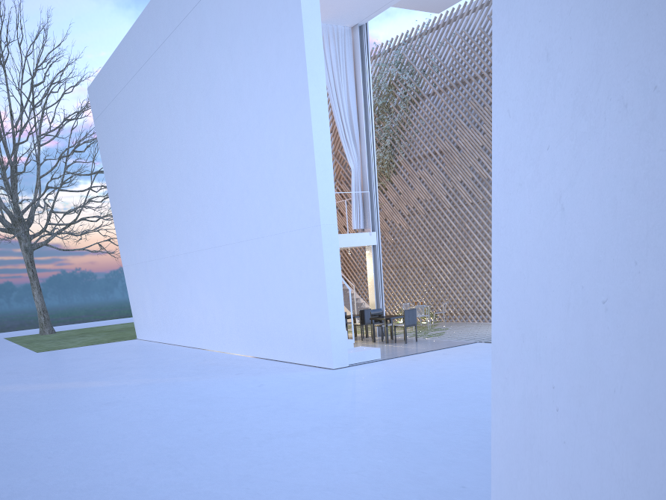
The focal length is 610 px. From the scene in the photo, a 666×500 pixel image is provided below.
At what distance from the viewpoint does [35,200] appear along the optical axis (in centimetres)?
1738

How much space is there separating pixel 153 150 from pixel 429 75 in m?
4.21

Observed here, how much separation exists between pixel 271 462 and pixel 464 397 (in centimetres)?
185

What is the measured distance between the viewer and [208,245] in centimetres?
903

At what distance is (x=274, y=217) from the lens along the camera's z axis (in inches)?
289

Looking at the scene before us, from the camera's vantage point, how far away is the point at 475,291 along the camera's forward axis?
10.00 m

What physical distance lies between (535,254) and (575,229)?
132mm

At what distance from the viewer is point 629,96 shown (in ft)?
5.15

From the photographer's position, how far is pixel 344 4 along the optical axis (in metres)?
8.59

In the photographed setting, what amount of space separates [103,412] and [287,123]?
334 centimetres

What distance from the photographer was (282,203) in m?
7.16

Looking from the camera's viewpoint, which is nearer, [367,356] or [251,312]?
[367,356]

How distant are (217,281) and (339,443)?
5.61 m

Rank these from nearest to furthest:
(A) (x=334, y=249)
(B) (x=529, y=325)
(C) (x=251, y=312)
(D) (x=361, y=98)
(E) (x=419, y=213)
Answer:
(B) (x=529, y=325) < (A) (x=334, y=249) < (C) (x=251, y=312) < (D) (x=361, y=98) < (E) (x=419, y=213)

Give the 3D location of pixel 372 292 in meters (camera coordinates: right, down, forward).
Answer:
(0.56, 0.57, 9.18)

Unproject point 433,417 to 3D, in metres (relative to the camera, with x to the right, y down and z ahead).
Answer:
(0.67, 1.04, 4.04)

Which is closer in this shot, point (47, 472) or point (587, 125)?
point (587, 125)

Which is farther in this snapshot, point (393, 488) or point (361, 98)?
point (361, 98)

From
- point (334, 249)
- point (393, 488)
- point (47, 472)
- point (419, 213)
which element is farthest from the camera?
point (419, 213)

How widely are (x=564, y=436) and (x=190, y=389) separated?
4.93 metres

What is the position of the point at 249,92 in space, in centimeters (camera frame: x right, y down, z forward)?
(-87, -151, 758)

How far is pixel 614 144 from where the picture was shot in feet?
5.22

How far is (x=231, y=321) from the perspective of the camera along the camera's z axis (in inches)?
341
